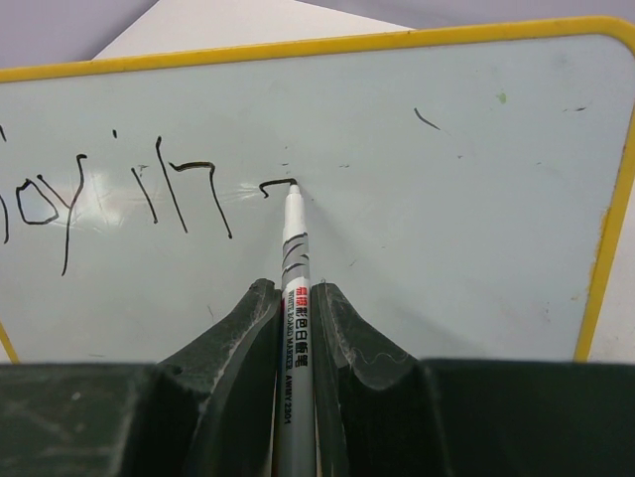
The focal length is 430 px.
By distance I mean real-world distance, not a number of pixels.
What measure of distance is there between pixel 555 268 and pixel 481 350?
0.173ft

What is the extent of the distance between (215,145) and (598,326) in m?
0.320

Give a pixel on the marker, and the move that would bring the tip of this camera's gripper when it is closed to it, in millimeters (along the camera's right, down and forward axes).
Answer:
(296, 308), offset (1, 2, -23)

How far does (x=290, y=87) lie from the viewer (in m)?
0.174

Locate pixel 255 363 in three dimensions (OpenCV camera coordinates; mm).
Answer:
(-11, 23, 79)

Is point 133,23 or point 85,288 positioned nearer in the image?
point 85,288

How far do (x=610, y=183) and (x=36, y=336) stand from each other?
330mm

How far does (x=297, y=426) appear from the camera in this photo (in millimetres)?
100

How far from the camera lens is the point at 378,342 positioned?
89 mm

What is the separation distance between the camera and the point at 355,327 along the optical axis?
0.318 feet

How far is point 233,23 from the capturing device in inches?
25.02

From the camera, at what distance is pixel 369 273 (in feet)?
0.668

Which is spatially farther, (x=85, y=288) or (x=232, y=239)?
(x=85, y=288)

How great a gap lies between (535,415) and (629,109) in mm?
165

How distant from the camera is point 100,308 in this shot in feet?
0.831

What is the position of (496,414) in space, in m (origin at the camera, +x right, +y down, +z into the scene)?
(0.012, 0.012, 0.030)

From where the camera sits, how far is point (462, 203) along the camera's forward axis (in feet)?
0.588

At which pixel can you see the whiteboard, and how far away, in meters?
(482, 229), 0.182 meters

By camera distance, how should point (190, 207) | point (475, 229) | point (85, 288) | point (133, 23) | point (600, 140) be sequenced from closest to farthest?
point (600, 140), point (475, 229), point (190, 207), point (85, 288), point (133, 23)
